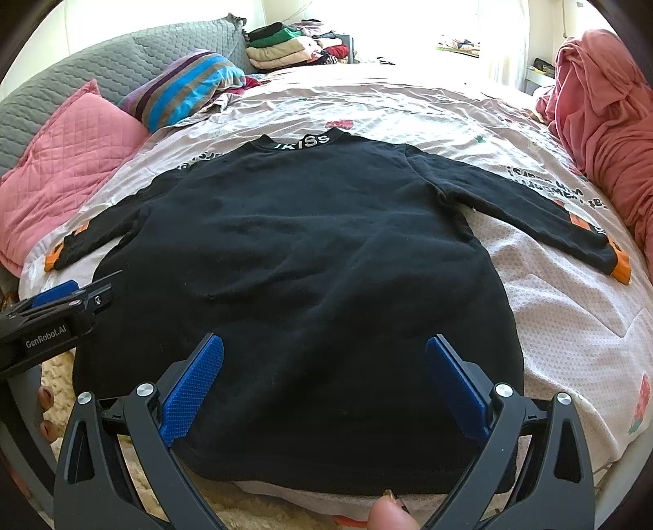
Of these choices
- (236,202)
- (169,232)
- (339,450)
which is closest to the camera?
(339,450)

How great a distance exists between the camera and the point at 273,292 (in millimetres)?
187

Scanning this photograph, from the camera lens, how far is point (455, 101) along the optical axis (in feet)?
1.716

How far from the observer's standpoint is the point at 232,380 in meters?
0.149

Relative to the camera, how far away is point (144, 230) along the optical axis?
25.6cm

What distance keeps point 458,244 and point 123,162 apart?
2.992 ft

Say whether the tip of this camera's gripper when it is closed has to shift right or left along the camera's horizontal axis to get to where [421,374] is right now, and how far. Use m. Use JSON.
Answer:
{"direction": "right", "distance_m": 0.059}

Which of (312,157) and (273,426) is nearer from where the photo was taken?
(273,426)

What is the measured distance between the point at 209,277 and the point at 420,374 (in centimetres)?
18.2

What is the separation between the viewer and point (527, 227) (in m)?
0.203

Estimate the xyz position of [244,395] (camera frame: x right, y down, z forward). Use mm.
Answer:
(-52, 82, 141)

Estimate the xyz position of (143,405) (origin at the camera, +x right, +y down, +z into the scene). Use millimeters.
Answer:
(-57, 43, 54)

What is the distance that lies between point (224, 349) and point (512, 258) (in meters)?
0.257

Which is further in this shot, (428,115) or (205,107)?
(205,107)

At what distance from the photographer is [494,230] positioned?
0.688 feet

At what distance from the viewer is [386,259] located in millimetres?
188

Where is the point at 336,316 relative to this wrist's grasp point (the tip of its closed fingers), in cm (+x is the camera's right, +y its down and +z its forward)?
(0.7, -0.5, 3.1)

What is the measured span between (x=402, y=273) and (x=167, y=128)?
83.0cm

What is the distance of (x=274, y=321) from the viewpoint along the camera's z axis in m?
0.173

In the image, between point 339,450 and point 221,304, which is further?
point 221,304

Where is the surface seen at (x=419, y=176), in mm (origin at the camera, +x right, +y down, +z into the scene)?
(120, -116, 287)

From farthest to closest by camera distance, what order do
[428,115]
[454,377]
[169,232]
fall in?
1. [428,115]
2. [169,232]
3. [454,377]

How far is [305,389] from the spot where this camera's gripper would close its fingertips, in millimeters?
42

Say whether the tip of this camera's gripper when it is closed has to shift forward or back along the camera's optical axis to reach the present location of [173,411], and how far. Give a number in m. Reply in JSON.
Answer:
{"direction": "back", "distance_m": 0.068}

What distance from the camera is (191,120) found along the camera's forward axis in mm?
627

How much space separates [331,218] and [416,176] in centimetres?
13.4
